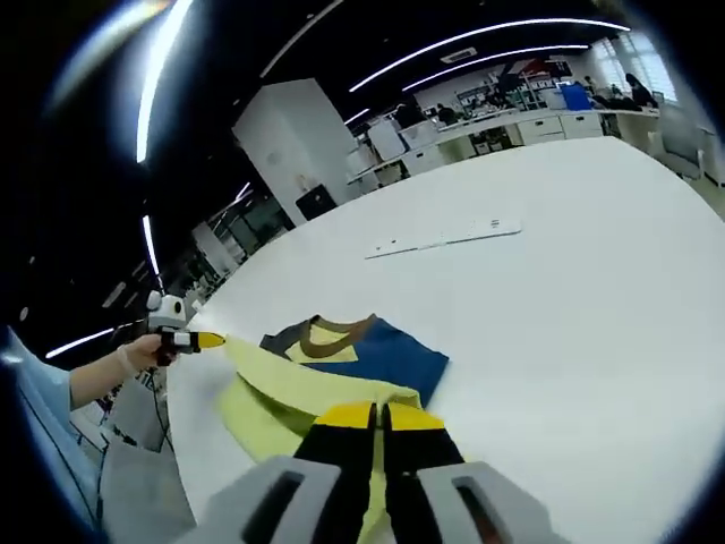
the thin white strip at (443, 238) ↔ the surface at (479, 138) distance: 4.47 meters
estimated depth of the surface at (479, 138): 3.45 meters
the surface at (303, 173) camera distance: 2.53 meters
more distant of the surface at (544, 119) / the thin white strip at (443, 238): the surface at (544, 119)
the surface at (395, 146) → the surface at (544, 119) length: 1.43 meters
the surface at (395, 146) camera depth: 2.04 meters
